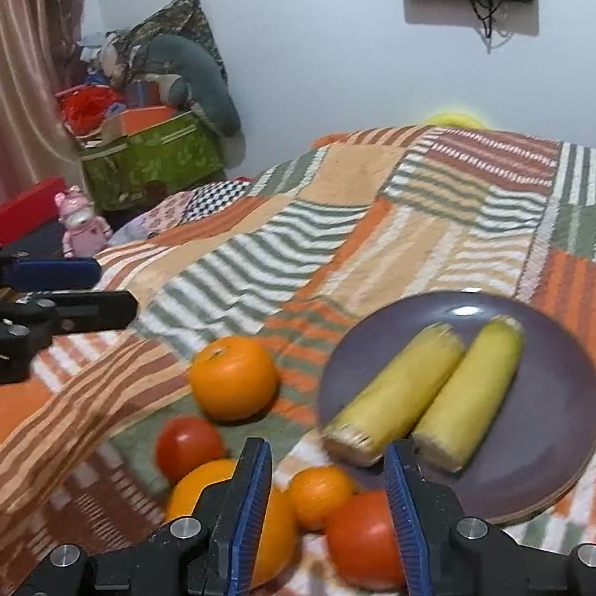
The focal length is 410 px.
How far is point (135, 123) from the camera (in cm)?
117.2
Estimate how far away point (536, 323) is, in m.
0.28
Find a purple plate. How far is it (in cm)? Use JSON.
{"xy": [542, 439], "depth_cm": 21.7}
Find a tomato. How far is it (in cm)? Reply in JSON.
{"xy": [188, 441], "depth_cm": 22.7}
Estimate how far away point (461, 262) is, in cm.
38.5
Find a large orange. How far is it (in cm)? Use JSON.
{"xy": [231, 373], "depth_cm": 26.6}
